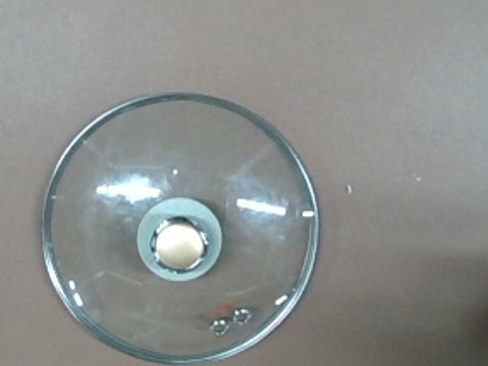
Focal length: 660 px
What does the lid at pixel column 182, row 218 measure across?
1. 24.0 cm 2. 33.7 cm
1.
